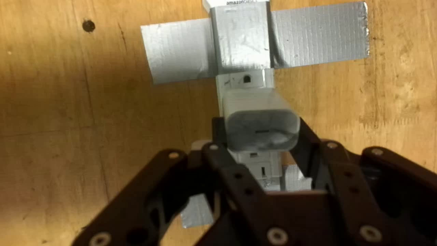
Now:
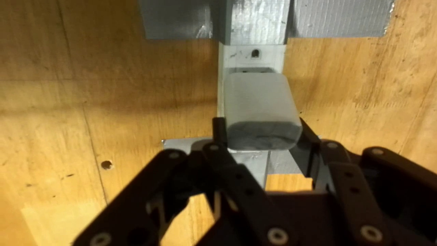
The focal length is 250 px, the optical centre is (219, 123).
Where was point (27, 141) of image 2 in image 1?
[48, 191]
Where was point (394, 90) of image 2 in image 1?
[399, 106]
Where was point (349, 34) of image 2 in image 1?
[334, 59]
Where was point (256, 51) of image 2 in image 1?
[248, 77]
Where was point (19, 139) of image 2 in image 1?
[42, 190]
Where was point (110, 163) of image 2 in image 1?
hidden
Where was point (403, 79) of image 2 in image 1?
[405, 94]
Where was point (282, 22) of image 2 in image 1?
[265, 49]
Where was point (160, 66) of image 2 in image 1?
[167, 107]
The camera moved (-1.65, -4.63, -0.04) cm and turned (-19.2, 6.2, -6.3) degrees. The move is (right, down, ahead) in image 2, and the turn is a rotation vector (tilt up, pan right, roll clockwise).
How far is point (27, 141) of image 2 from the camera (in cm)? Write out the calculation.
Same point in image 1: (48, 191)
Lens distortion: small
Corrected for the turn = (48, 191) rotated by (19.2, -6.2, 6.3) degrees = (7, 86)
Shift in y = 86 − 141 = -55 px
Pixels from centre = 86 − 123 = -37 px
Depth = (focal length × move down − pixels from centre × move ahead) ÷ shift = (250 × (-4.63) − (-37) × (-0.04)) ÷ (-55) = (-1157.5 − 1.48) ÷ (-55) = -1158.98 ÷ (-55) = 21.1 cm
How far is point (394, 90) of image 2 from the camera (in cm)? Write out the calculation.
Same point in image 1: (399, 106)
Lens distortion: small
Corrected for the turn = (399, 106) rotated by (19.2, -6.2, 6.3) degrees = (376, 40)
Shift in y = 40 − 90 = -50 px
Pixels from centre = 40 − 123 = -83 px
Depth = (focal length × move down − pixels from centre × move ahead) ÷ shift = (250 × (-4.63) − (-83) × (-0.04)) ÷ (-50) = (-1157.5 − 3.32) ÷ (-50) = -1160.82 ÷ (-50) = 23.2 cm
